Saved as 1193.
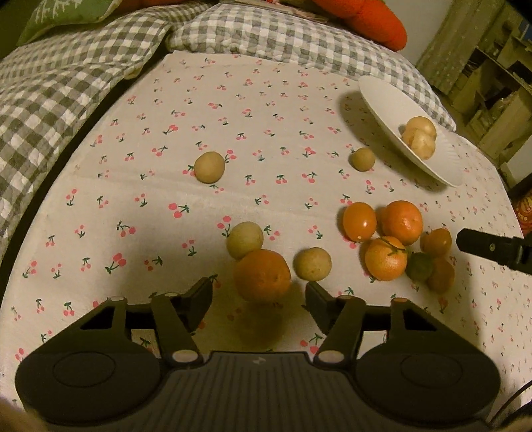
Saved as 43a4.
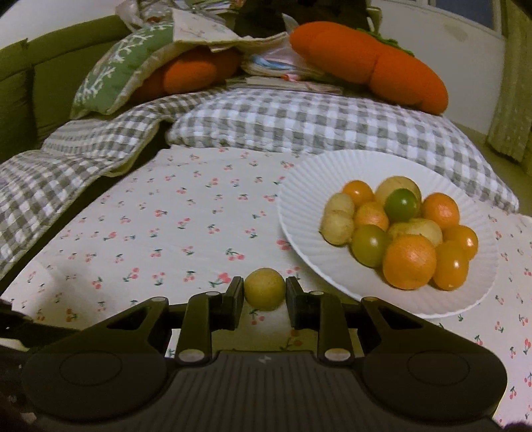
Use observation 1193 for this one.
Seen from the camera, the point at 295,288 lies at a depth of 0.184m.
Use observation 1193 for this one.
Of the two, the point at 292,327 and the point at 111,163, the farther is the point at 111,163.
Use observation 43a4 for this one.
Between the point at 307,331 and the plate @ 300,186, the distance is 0.127m.
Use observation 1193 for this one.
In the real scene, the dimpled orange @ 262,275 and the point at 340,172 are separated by 0.164m, point to point.
